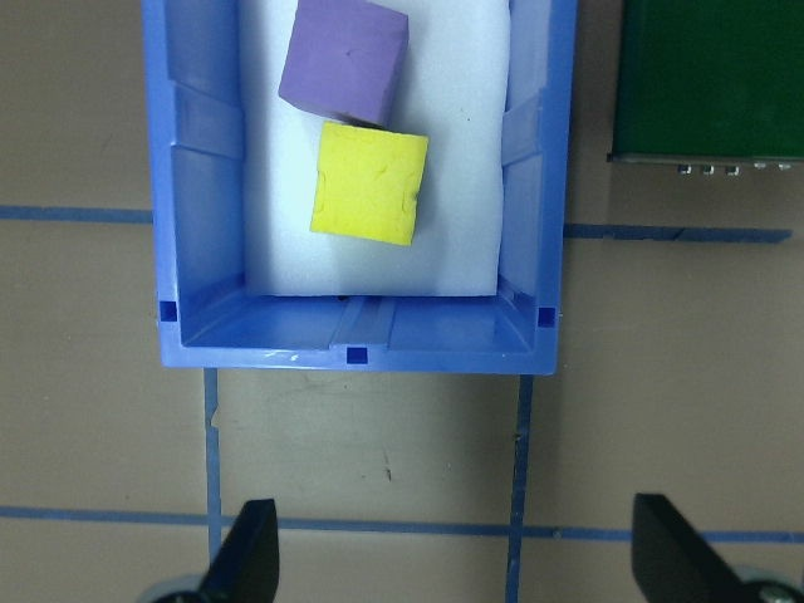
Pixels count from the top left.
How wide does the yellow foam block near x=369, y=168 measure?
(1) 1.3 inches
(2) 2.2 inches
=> (2)
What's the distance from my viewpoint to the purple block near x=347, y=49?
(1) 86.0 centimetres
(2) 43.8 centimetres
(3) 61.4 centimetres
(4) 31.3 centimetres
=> (4)
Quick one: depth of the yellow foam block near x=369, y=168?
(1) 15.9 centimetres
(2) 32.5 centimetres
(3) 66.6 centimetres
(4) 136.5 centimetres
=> (2)
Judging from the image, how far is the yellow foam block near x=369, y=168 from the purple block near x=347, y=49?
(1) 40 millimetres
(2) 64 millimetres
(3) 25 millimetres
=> (2)
